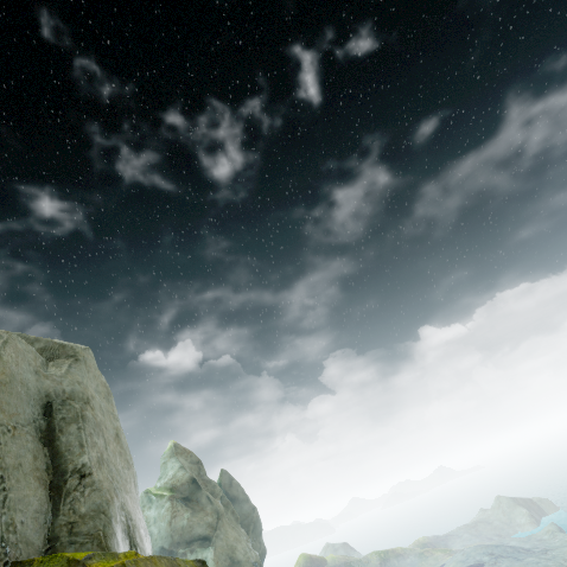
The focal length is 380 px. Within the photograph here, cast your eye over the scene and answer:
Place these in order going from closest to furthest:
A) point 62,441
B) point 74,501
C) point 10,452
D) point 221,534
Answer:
point 10,452
point 74,501
point 62,441
point 221,534

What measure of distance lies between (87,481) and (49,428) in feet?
6.29

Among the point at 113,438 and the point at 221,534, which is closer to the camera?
the point at 113,438

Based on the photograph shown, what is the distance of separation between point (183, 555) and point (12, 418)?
1950 inches

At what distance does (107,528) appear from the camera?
10563 mm

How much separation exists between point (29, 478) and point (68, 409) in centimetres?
245

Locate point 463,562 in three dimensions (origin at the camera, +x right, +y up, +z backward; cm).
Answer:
(2572, -4007, -4906)

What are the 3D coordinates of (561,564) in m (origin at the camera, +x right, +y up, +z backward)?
(34.38, -34.80, -41.46)

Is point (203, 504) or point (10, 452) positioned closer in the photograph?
point (10, 452)

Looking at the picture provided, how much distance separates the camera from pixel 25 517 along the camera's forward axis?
9283mm

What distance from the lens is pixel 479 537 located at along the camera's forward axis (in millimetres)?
69333

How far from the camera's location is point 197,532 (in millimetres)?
49331

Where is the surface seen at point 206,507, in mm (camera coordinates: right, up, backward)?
(-10575, -32068, -52418)

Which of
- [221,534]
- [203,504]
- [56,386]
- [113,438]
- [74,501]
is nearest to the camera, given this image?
[74,501]

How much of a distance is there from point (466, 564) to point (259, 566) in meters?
29.0

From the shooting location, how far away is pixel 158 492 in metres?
54.5

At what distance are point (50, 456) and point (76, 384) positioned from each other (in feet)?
9.55

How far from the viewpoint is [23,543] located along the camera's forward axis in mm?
8867

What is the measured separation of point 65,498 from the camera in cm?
1044

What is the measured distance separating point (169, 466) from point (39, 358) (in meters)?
52.5

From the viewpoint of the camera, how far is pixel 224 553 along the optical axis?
47175mm

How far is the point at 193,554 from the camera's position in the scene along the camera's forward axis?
47436 mm
